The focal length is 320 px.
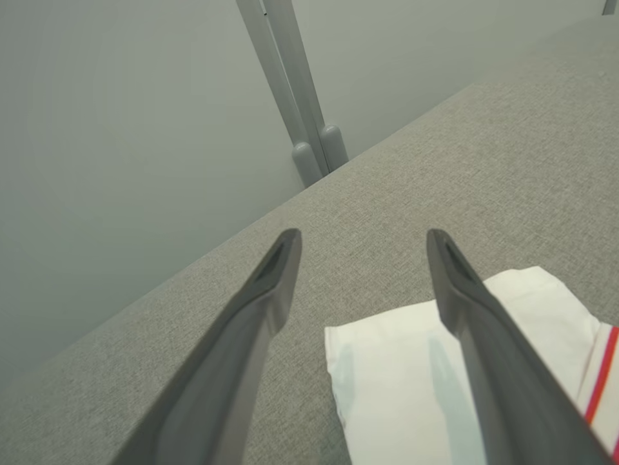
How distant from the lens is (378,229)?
0.228 metres

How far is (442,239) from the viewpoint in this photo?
0.311 feet

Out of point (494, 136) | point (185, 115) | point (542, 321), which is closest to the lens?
point (542, 321)

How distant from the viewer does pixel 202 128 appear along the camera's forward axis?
476 mm

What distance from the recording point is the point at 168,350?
0.218 m

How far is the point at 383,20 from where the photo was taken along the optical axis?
1.705ft

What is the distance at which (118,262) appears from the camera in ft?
1.720

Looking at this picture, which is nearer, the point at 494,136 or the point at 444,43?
the point at 494,136

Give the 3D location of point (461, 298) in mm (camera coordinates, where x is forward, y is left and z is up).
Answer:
(75, -38, -17)

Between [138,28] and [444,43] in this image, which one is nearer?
[138,28]

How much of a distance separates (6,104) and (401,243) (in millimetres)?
439

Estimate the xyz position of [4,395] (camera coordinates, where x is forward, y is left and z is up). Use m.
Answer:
(0.249, 0.223, -0.120)

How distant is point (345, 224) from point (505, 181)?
0.127 metres

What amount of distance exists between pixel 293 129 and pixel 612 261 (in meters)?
0.485

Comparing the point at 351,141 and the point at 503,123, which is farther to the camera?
the point at 351,141

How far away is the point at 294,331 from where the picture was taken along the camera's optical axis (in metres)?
0.195

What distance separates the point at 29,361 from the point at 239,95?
52.6cm

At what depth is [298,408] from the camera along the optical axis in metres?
0.165

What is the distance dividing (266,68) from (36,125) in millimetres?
291

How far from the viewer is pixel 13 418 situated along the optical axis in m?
0.226

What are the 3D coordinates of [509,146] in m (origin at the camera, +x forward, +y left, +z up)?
(0.246, -0.169, 0.073)

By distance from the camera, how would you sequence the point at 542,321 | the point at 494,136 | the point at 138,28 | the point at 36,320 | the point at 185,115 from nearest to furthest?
the point at 542,321 → the point at 494,136 → the point at 138,28 → the point at 185,115 → the point at 36,320

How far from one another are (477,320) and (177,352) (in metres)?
0.198
